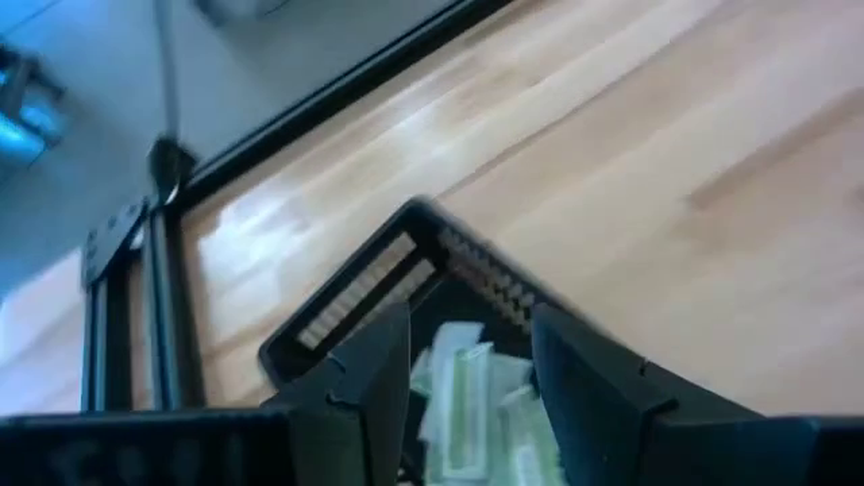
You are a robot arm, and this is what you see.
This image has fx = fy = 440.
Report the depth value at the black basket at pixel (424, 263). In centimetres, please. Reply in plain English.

Estimated at 24.4 cm.

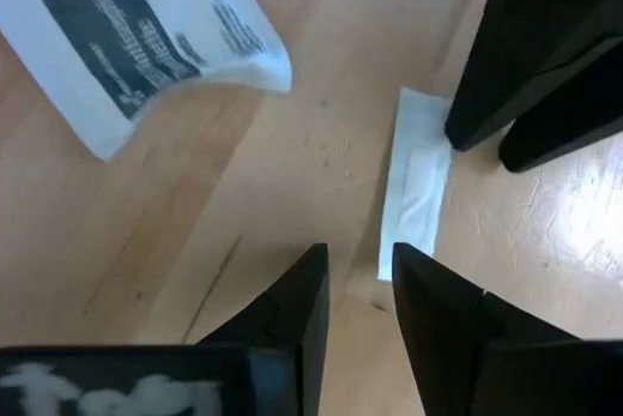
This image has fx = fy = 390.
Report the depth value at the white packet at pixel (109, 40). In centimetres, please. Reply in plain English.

Estimated at 9.2 cm.

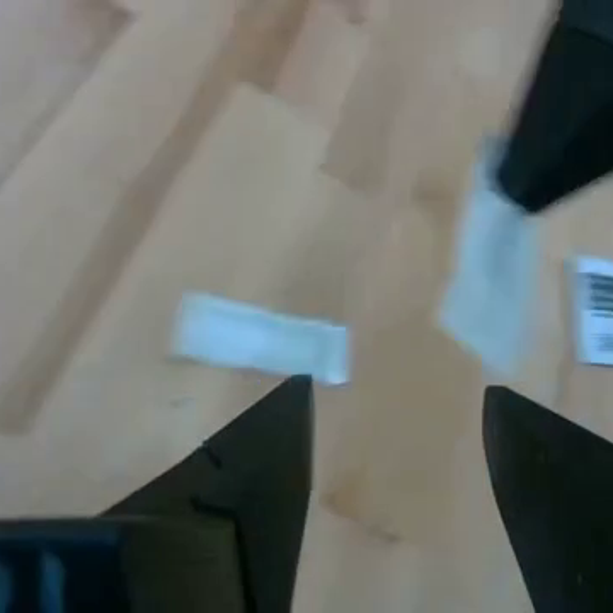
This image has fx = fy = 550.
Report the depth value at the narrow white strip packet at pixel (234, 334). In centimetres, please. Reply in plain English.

Estimated at 18.7 cm.

